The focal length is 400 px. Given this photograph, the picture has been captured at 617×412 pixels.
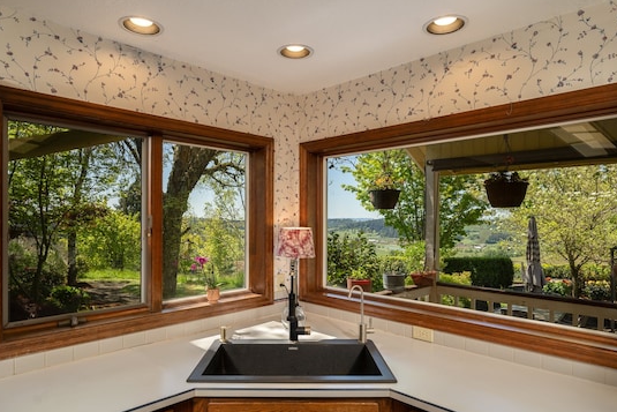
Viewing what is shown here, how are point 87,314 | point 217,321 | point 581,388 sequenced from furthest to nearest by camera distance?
point 217,321 > point 87,314 > point 581,388

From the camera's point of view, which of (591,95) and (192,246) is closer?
(591,95)

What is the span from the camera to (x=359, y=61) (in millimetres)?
2234

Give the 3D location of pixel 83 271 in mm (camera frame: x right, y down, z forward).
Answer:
(-1129, 331, 1951)

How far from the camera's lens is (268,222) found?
8.78 ft

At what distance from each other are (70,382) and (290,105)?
2.06 meters

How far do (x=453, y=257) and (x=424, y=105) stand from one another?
92 cm

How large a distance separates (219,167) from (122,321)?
3.62ft

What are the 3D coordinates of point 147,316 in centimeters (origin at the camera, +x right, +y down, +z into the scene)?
(-85, 59, 206)

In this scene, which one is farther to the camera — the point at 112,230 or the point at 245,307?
the point at 245,307

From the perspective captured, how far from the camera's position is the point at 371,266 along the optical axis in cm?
271

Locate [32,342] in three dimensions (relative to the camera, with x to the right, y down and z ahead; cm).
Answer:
(-119, 59, 166)

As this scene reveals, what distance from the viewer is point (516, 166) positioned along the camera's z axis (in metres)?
2.10

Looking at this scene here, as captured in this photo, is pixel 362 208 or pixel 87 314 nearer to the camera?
pixel 87 314

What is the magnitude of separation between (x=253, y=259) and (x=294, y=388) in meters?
1.31

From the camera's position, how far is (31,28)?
169 centimetres

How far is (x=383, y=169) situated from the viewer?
2.64 metres

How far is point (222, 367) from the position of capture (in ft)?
6.51

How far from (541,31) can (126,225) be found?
221 centimetres

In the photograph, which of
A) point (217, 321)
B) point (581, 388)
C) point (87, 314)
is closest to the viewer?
point (581, 388)

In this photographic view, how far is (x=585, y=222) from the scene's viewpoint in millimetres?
1889

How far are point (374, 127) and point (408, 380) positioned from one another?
4.69 ft

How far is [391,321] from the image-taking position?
2.29 metres
